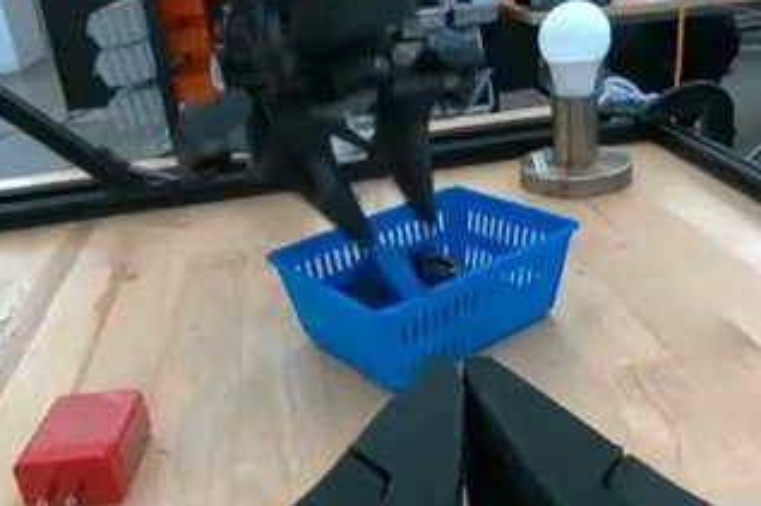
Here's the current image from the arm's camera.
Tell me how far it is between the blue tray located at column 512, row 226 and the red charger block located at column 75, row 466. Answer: 28.4 centimeters
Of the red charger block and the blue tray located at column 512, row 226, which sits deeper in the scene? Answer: The blue tray
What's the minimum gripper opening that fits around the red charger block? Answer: 5.7 centimeters
